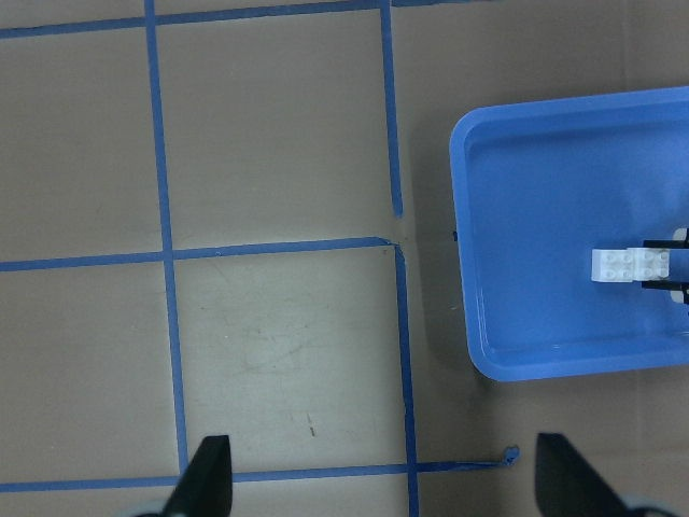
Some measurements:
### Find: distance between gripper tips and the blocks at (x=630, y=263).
42.4 cm.

